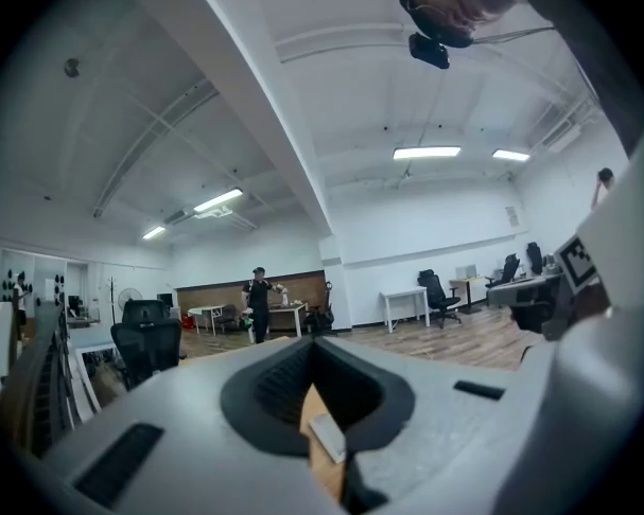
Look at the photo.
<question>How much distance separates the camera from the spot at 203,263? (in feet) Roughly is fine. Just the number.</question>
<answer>13</answer>
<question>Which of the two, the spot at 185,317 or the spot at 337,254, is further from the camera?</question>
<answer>spot at 185,317</answer>
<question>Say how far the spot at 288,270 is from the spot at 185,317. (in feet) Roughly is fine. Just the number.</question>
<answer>12</answer>
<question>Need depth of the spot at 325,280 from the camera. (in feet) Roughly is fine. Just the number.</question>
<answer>12</answer>
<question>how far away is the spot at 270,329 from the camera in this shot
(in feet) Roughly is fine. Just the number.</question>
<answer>12</answer>
